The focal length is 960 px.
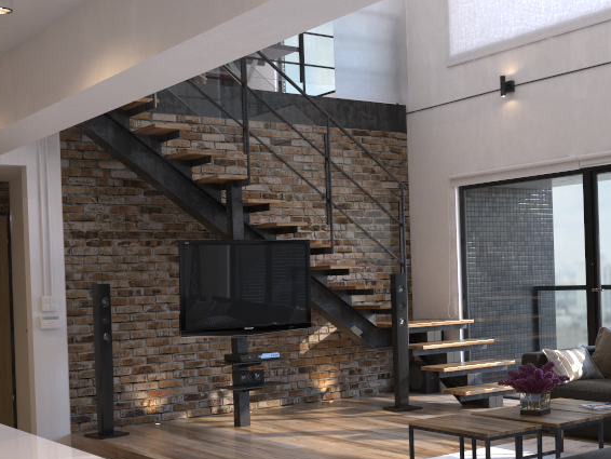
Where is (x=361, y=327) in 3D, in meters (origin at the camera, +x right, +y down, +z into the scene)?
(0.52, 0.92, 8.91)

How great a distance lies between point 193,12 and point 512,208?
5300 mm

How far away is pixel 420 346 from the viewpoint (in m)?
8.44

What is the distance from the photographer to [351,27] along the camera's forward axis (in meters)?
9.57

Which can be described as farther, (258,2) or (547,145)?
(547,145)

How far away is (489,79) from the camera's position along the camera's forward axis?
898cm

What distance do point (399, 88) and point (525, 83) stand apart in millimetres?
1628

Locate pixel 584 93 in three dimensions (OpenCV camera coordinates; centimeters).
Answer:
(235, -115, 805)

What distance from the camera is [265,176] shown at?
8.97m

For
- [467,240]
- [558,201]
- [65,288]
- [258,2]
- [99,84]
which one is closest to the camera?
[258,2]

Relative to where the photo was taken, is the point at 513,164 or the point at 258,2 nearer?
the point at 258,2

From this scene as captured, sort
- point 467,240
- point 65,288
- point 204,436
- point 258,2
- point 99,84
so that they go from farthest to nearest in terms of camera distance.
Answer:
1. point 467,240
2. point 65,288
3. point 204,436
4. point 99,84
5. point 258,2

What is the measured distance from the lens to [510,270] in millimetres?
8828

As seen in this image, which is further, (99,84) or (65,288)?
(65,288)

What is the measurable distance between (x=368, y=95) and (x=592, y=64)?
2.42 meters

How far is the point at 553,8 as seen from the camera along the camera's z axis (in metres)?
8.33

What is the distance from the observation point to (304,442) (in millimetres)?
6884

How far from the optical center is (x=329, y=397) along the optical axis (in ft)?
30.2

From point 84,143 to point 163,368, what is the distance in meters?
2.01

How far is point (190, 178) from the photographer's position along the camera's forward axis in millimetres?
7934

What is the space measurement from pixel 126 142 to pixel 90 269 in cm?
111

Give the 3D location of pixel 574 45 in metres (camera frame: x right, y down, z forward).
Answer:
(2.29, -1.56, 8.14)

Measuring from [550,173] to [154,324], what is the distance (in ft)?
12.1
